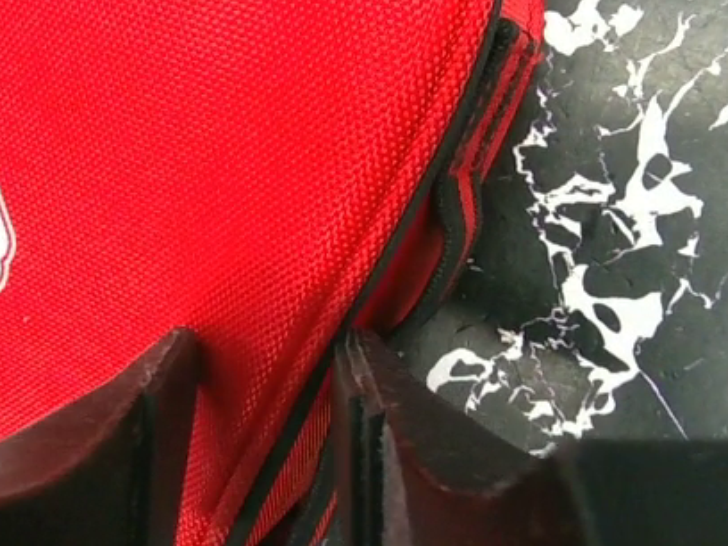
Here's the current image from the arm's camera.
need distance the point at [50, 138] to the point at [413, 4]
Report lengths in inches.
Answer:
3.3
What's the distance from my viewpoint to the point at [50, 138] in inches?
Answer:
5.8
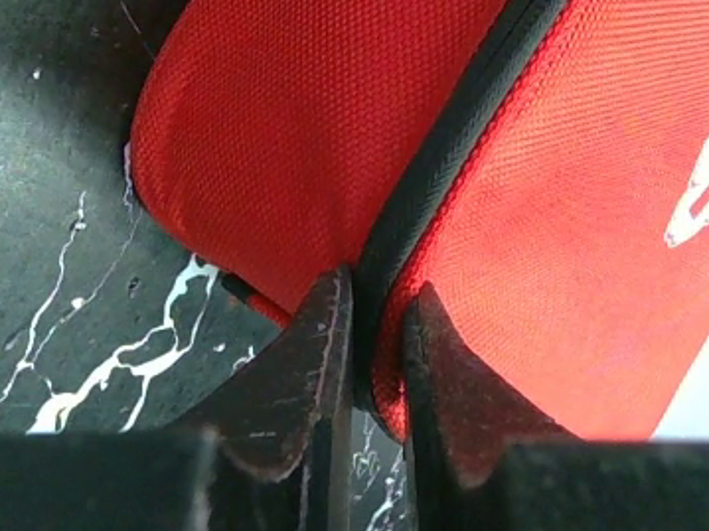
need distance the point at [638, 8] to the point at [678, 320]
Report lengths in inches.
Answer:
5.7
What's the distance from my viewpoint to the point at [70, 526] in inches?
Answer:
1.3
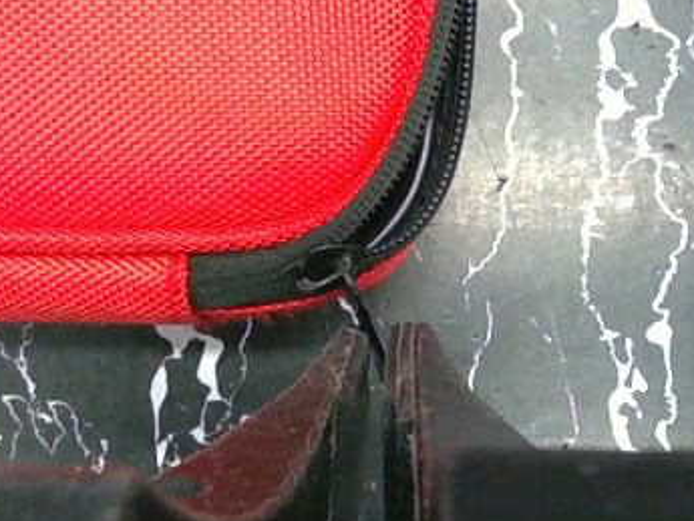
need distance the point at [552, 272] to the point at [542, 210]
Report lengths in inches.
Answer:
0.7
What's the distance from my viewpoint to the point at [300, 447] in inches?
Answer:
3.4
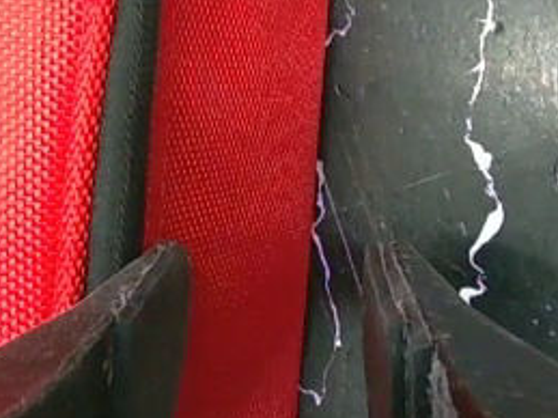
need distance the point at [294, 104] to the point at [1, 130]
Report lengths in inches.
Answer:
2.9
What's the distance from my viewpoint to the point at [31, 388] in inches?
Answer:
3.2
